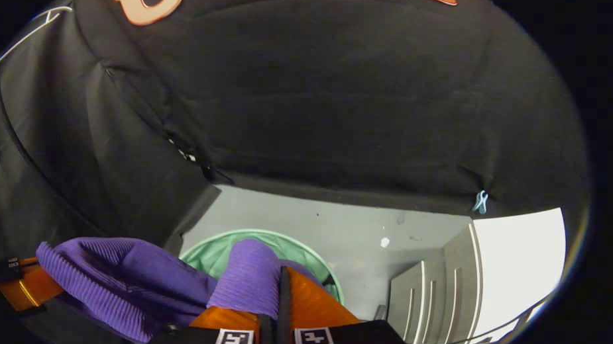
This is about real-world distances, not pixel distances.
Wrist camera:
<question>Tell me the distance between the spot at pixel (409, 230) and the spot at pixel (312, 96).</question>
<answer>78.4 centimeters</answer>
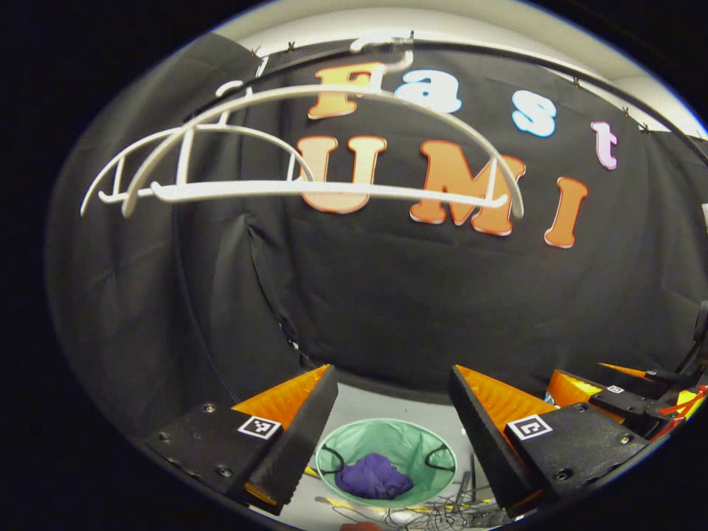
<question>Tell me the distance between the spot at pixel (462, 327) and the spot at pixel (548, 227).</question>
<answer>57.2 centimeters</answer>
